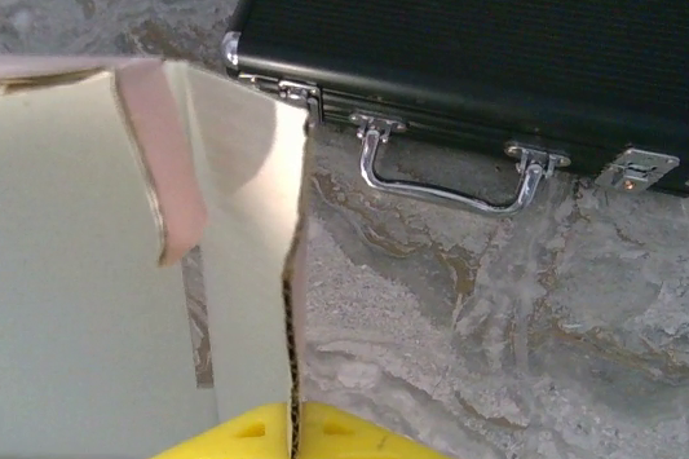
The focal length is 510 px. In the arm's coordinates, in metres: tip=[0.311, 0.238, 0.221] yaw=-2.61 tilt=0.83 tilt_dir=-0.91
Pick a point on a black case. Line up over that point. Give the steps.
Black case: pixel (480, 8)
Spot straight below the gripper: (344, 436)
Error right in the picture ≈ 0.093 m
Error up in the picture ≈ 0.225 m
Picture right, in the arm's axes = (cos(yaw), sin(yaw)) = (cos(-2.61), sin(-2.61)) = (-0.862, -0.507)
Picture up, in the arm's axes = (-sin(yaw), cos(yaw)) = (0.507, -0.862)
Move = error right * picture right + error up * picture up = 0.093 * (-0.862, -0.507) + 0.225 * (0.507, -0.862) = (0.034, -0.241) m
Target = tip + move = (0.311, 0.238) + (0.034, -0.241) = (0.345, -0.003) m
Length of the move = sqrt(0.034^2 + (-0.241)^2) = 0.243 m
Lined up to begin with (within 0.02 m)? 0.243 >= 0.02, so no
